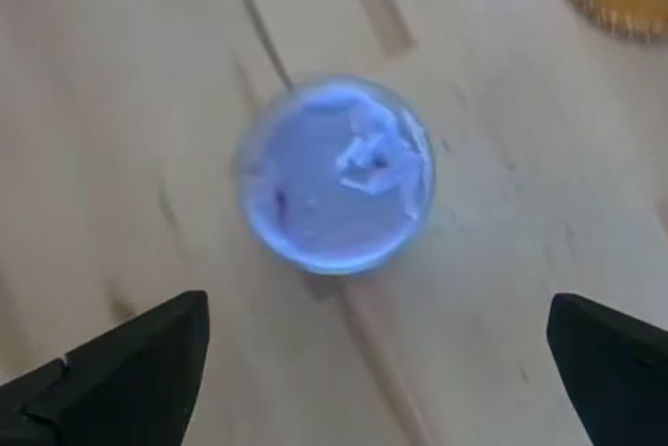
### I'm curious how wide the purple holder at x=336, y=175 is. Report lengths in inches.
2.1 in wide.

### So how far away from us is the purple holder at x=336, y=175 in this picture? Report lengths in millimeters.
Roughly 150 mm.

